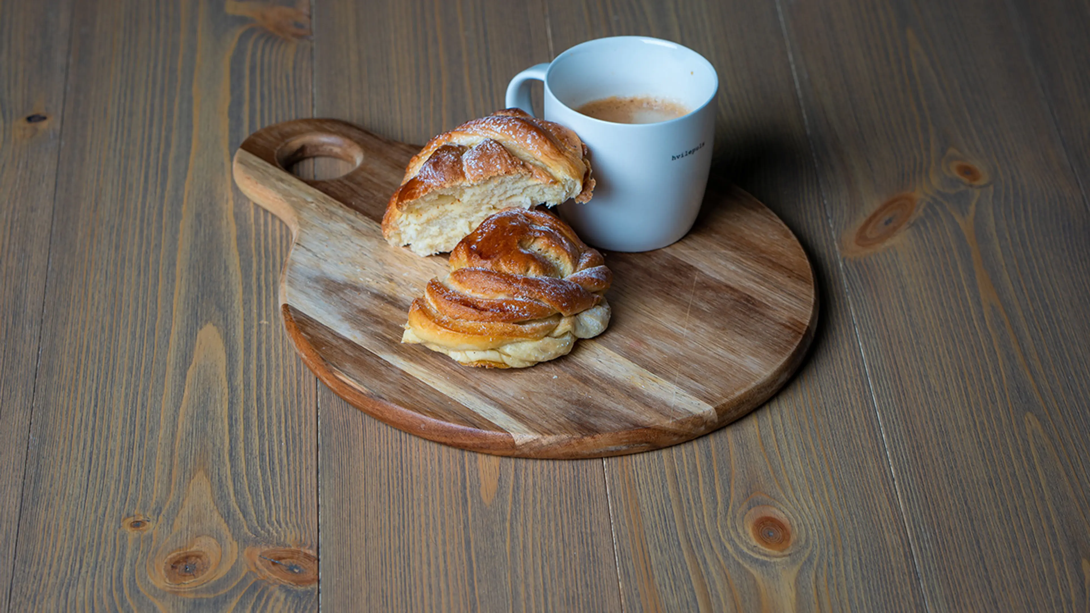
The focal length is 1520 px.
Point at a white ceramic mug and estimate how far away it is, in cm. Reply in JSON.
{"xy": [633, 152], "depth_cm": 72.4}
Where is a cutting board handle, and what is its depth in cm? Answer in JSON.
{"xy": [318, 143], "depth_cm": 83.5}
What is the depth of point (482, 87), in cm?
91.4
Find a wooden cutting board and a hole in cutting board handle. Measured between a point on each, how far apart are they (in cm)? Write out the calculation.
Wooden cutting board: at (557, 407), depth ≈ 68.8 cm
Hole in cutting board handle: at (322, 154), depth ≈ 84.3 cm
Gap in the image plane ≈ 18.4 cm
Depth gap = 84.3 - 68.8 = 15.5 cm
Distance = sqrt(gap in the image plane^2 + depth gap^2) = sqrt(18.4^2 + 15.5^2) = 24.1 cm
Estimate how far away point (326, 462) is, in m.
0.69
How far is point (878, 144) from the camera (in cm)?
87.8
